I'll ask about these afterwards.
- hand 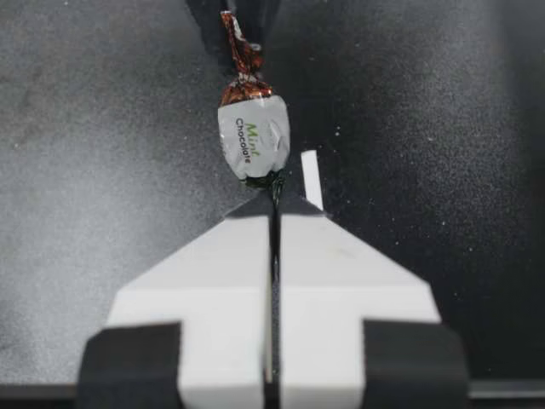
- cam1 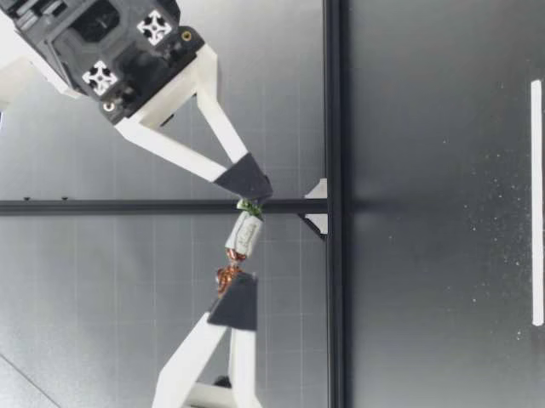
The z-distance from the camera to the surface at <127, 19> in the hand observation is 14.9 in.
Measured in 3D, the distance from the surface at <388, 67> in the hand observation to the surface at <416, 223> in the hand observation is 4.0 in.
